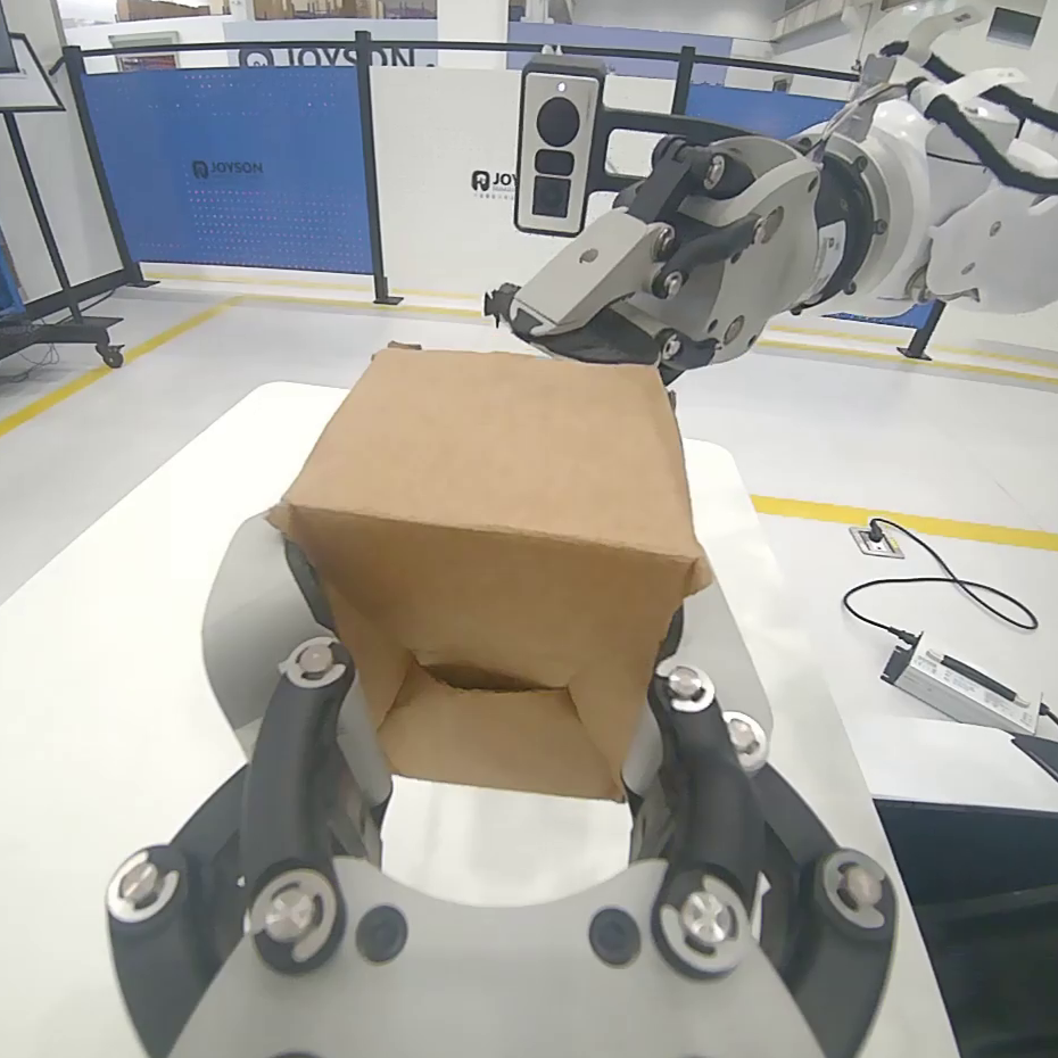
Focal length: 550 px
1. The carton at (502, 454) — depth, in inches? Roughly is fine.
5 in
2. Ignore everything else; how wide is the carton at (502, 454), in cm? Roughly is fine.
8 cm
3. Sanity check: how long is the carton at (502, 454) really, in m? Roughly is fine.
0.11 m
